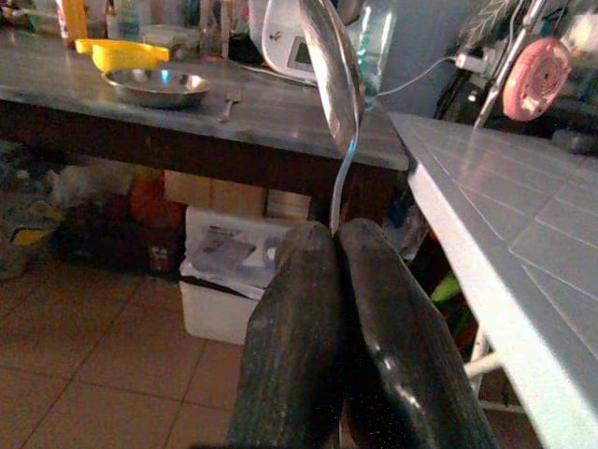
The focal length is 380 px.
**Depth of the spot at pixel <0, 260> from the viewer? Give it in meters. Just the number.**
1.109

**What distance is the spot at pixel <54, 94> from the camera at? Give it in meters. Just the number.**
0.528

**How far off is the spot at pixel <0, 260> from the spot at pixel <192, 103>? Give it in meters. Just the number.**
0.951

